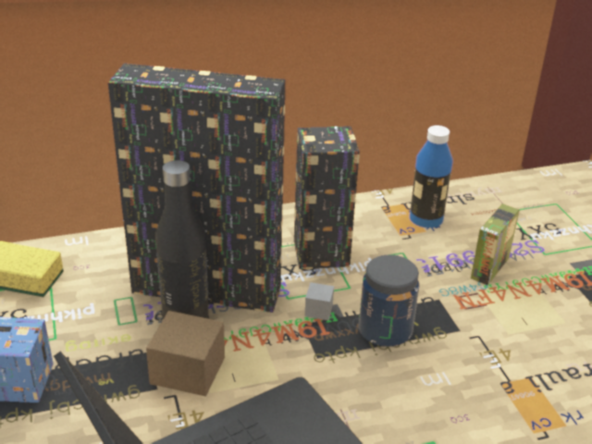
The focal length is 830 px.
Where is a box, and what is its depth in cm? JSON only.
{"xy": [494, 243], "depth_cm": 111.3}
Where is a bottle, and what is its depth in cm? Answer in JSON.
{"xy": [181, 247], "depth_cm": 97.7}
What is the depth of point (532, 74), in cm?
368.7
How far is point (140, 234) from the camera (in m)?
1.057
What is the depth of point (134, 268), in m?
1.092
